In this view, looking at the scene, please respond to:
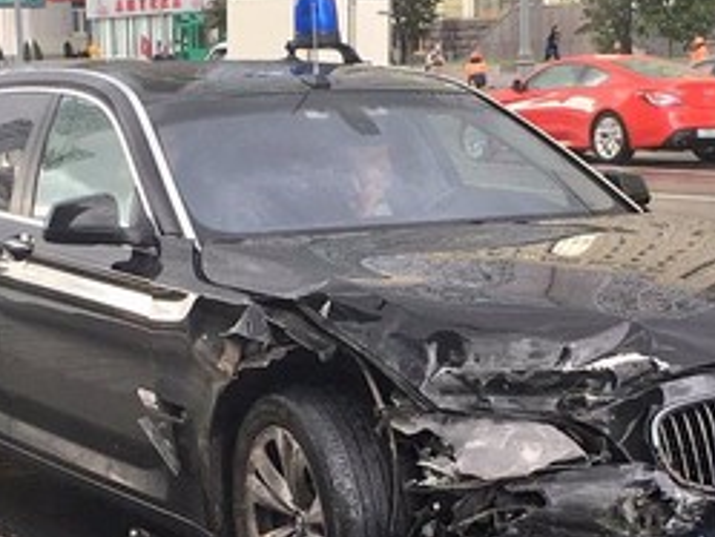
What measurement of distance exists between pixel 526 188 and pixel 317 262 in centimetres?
122

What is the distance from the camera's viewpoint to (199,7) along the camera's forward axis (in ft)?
256

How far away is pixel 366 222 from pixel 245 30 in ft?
116

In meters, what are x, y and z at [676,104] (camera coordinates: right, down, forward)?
(3.97, -2.04, 22.47)

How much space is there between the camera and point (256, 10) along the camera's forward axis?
40174 millimetres

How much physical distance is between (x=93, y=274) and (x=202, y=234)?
1.45 feet

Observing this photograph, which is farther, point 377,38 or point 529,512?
point 377,38

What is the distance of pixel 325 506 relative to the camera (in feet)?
14.7

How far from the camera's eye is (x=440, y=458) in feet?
14.1

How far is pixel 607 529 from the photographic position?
164 inches

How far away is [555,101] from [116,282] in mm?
19091

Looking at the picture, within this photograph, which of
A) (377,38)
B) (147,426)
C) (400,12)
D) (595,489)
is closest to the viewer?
(595,489)

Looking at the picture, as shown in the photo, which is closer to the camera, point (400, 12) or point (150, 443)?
point (150, 443)

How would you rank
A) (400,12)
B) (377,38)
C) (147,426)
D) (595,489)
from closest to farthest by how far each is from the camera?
(595,489)
(147,426)
(377,38)
(400,12)

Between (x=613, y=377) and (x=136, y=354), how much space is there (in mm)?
1631

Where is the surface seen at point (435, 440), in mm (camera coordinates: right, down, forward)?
(186, 413, 4301)

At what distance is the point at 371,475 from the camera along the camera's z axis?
4.50 meters

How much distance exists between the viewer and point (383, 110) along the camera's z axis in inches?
240

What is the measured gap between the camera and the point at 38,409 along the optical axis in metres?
5.87

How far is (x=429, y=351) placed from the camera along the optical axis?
4350 millimetres

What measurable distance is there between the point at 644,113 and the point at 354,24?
16.5 m

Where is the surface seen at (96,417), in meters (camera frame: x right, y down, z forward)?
(-0.81, 0.46, 5.52)

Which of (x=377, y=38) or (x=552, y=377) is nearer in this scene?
(x=552, y=377)
